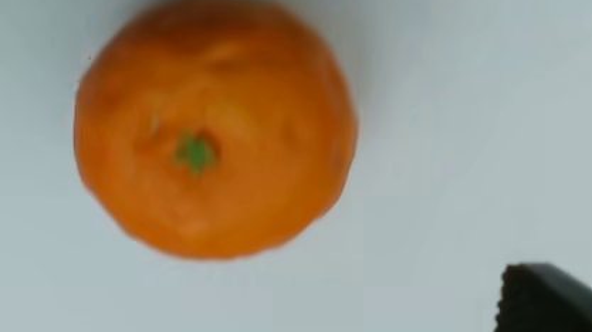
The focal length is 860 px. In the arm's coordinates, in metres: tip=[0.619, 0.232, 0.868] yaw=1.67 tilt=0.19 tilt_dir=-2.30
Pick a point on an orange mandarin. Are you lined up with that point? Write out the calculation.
Orange mandarin: at (213, 125)
Spot straight below the gripper: (245, 127)
Gap right in the picture ≈ -0.008 m
Gap up in the picture ≈ 0.001 m
Picture right, in the arm's axes = (cos(yaw), sin(yaw)) = (cos(1.67), sin(1.67)) = (-0.099, 0.995)
Picture up, in the arm's axes = (-sin(yaw), cos(yaw)) = (-0.995, -0.099)
Move = gap right * picture right + gap up * picture up = -0.008 * (-0.099, 0.995) + 0.001 * (-0.995, -0.099) = (0.000, -0.008) m
Goal = tip + move = (0.619, 0.232) + (0.000, -0.008) = (0.619, 0.224) m
Length of the move = sqrt(0.000^2 + (-0.008)^2) = 0.008 m
Lined up (within 0.02 m)? 0.008 < 0.02, so yes
